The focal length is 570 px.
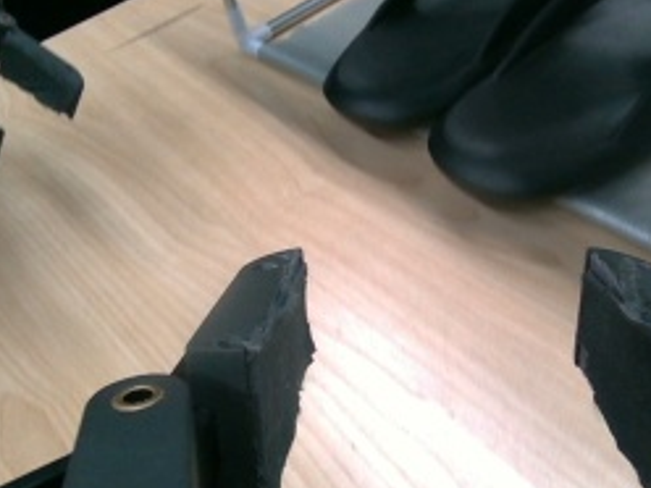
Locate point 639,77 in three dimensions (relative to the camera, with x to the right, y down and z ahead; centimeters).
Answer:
(16.1, -8.6, 27.8)

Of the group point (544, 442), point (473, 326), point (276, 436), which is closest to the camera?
point (276, 436)

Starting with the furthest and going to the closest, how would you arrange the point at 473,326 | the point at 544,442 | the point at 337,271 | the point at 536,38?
the point at 536,38, the point at 337,271, the point at 473,326, the point at 544,442

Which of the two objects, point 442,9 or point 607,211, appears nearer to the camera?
point 607,211

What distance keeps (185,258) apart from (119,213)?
0.208ft

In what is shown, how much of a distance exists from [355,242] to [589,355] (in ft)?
0.69

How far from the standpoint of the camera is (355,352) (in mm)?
253

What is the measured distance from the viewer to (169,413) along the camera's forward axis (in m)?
0.07

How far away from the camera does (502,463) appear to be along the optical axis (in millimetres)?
207

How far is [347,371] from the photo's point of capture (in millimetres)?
248

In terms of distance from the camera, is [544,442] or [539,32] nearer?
[544,442]

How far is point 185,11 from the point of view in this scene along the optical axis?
509mm

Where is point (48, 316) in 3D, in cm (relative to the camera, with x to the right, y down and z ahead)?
(-14.0, 3.7, 30.9)

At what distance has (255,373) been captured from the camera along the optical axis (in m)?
0.07

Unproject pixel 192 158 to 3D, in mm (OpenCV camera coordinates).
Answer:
(-81, -53, 371)

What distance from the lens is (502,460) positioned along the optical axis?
0.21m

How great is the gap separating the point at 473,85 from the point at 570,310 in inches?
5.41

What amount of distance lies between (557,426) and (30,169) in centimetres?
35.9

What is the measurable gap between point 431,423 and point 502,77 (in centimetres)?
18.9

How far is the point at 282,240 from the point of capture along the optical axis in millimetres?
308

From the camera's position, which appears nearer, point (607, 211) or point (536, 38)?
point (607, 211)

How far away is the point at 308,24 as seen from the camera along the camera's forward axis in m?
0.44

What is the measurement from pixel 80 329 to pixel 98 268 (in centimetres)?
3.9
